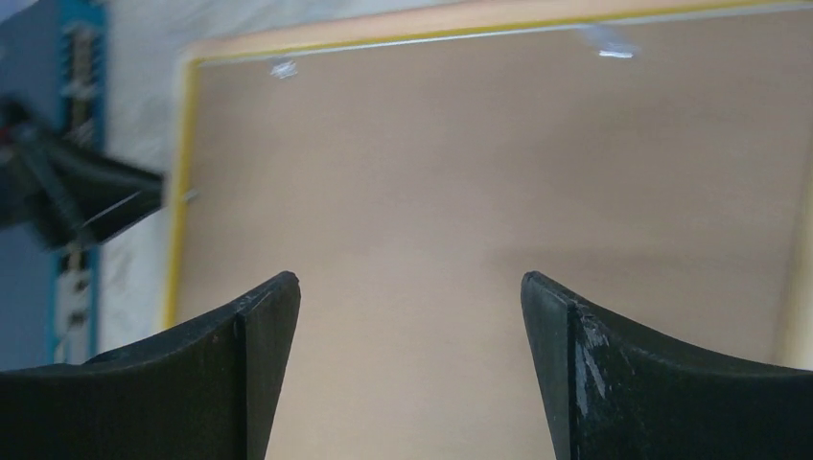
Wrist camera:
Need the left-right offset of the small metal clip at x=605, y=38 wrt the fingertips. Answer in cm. right 9.3 cm
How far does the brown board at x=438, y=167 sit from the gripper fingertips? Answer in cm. 11.1 cm
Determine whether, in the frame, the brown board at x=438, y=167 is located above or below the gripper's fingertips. above
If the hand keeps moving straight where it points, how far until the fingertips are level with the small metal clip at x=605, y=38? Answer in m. 0.116 m
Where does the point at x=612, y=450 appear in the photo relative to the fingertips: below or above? below
